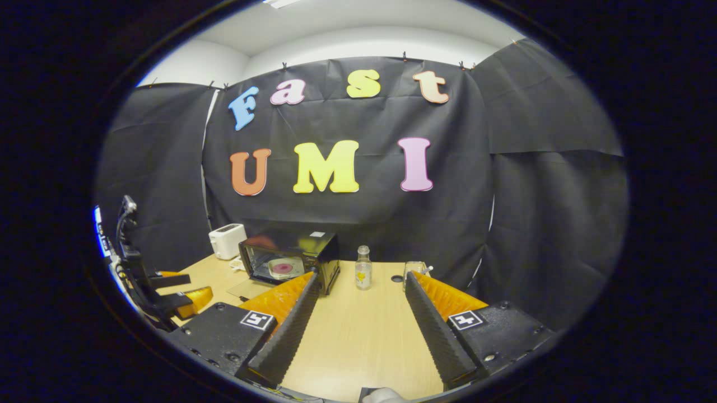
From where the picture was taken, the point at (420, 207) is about 823 millimeters away.
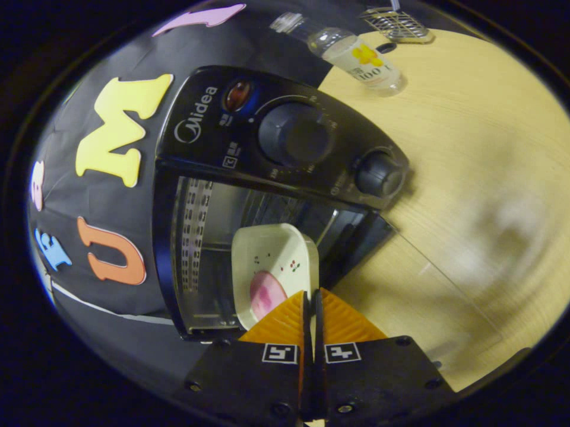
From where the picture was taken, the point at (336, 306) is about 104 millimeters away.
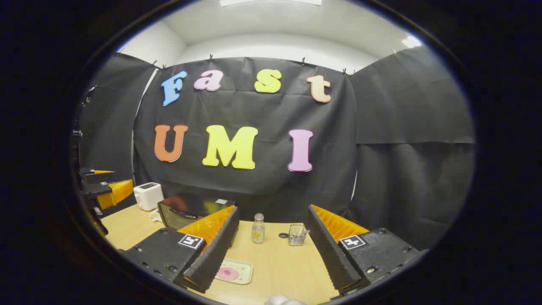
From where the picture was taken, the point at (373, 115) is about 661 millimeters away.
